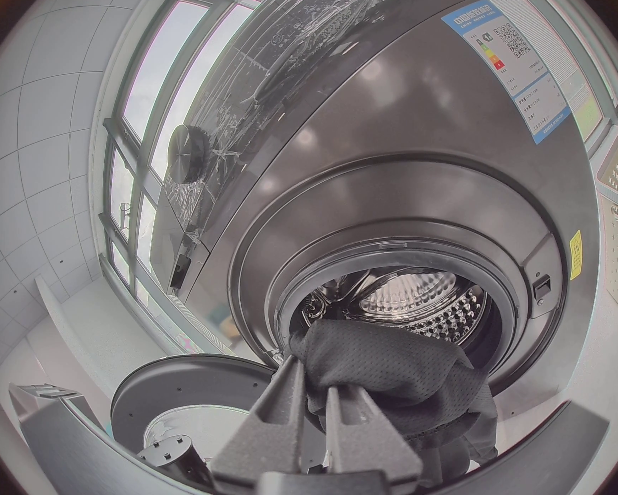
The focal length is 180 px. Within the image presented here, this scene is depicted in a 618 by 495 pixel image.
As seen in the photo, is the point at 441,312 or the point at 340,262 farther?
the point at 441,312

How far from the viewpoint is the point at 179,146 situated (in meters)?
0.145

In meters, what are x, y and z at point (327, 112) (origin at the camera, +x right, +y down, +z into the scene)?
(0.013, -0.094, 0.111)

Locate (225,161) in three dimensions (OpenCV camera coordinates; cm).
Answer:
(-7.3, -7.6, 14.6)

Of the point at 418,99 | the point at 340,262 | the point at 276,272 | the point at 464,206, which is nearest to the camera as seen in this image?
the point at 418,99

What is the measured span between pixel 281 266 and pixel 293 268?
0.60 inches

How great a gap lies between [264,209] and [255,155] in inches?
1.85

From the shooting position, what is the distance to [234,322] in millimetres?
278

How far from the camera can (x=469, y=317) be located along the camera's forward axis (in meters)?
0.373

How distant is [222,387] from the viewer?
23.4cm

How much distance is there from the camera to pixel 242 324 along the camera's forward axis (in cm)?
27.8

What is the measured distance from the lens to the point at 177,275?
0.885ft

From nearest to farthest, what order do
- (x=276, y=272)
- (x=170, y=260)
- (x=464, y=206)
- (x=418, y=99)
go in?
(x=418, y=99) → (x=464, y=206) → (x=276, y=272) → (x=170, y=260)

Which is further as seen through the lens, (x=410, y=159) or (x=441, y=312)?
(x=441, y=312)

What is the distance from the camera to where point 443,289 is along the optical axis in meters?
0.428

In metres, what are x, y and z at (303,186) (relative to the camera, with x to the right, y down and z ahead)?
(-0.004, -0.049, 0.144)

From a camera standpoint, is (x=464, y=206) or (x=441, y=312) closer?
(x=464, y=206)

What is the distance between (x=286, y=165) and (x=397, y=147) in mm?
82

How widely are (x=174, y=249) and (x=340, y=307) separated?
1.635 ft

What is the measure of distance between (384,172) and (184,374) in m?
0.373

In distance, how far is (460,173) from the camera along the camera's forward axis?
0.102 m

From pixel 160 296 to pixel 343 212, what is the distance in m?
2.801

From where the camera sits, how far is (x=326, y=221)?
0.158m
